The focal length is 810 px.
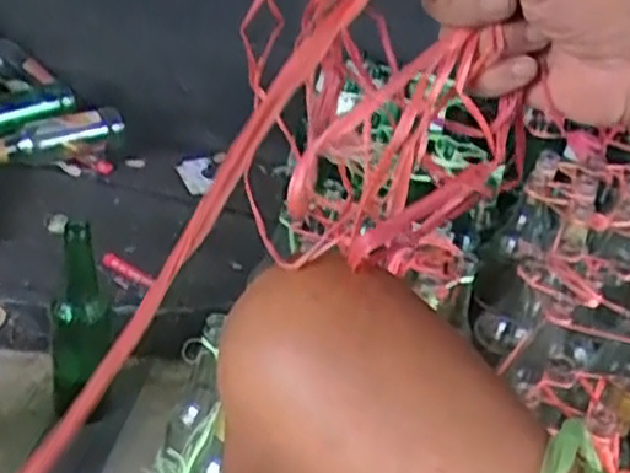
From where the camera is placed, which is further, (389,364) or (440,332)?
(440,332)

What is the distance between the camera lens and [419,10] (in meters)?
0.445

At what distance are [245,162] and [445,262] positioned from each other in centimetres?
70.1

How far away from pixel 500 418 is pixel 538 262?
1.914 ft

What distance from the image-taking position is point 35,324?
3.782ft

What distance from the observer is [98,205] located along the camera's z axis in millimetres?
1508

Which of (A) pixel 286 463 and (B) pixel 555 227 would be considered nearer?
(A) pixel 286 463

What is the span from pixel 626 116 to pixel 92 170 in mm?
1351

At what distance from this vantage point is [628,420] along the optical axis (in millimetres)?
802

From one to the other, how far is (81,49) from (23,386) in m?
0.896

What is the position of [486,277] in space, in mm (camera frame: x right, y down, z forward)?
(250, 59, 1187)

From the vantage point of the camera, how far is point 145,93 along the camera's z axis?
5.650ft

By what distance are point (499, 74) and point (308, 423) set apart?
0.199 m

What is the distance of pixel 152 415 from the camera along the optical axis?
3.356 feet

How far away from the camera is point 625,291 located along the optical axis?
3.392 feet

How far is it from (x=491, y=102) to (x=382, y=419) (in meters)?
0.184

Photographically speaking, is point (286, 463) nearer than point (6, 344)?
Yes

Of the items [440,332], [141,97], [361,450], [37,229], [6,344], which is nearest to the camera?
[361,450]

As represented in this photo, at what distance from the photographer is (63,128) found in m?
1.527

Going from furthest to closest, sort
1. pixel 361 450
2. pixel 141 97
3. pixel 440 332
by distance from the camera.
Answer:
pixel 141 97 → pixel 440 332 → pixel 361 450

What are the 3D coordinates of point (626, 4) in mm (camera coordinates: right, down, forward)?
(152, -113, 399)

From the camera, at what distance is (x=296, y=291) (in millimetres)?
402

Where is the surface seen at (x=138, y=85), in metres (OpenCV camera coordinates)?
(-0.374, -0.319, 1.716)
